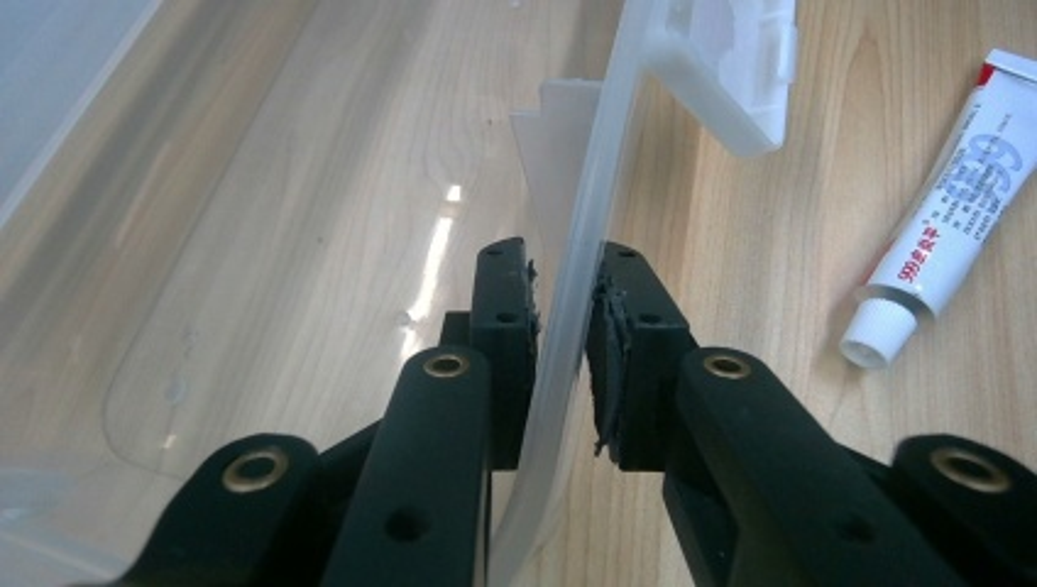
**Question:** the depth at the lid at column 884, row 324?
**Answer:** Around 15.0 centimetres

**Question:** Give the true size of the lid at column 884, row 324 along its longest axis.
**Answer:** Around 2.0 centimetres

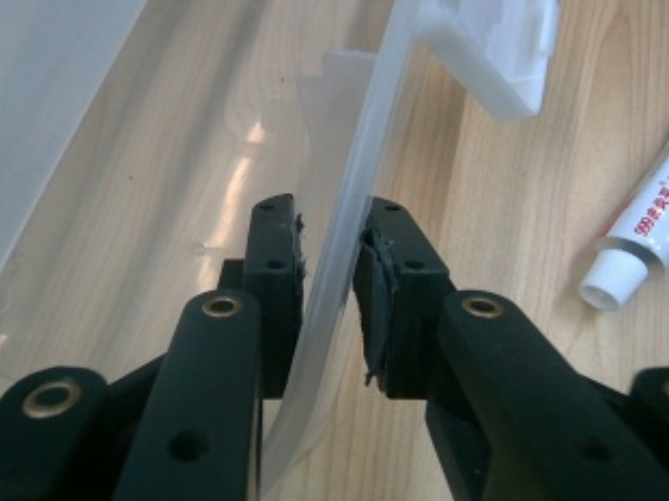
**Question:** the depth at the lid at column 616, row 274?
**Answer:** Around 15.1 centimetres

